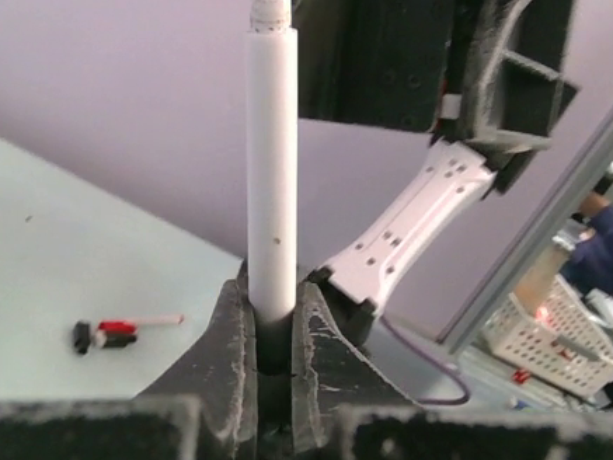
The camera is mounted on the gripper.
<question>The spot at (232, 7) or the spot at (514, 338): which one is nearer the camera?</question>
<answer>spot at (232, 7)</answer>
<question>What's the distance to the spot at (540, 291) from the camera position? Use centimeters. A rough figure will do. Just the number.</question>
<answer>105</answer>
<question>In this picture, how far from the camera is the spot at (540, 55)? Use centimeters. A rough figure will do. Just the number.</question>
<answer>20</answer>
<question>What's the z-distance of the spot at (91, 135) from the camera? Use centimeters. A rough figure will do. Just the number.</question>
<answer>80</answer>
<question>Need the farther of the spot at (156, 204) and the spot at (133, 347) from the camera.</question>
<answer>spot at (156, 204)</answer>
<question>Quick check: how far is the spot at (232, 7) from the spot at (540, 291)? Use centimeters. A rough figure will do. Just the number.</question>
<answer>70</answer>
<question>Estimate the true distance between the spot at (91, 135) and the spot at (156, 204). Use centimeters. A rough figure will do. Just the number.</question>
<answer>13</answer>
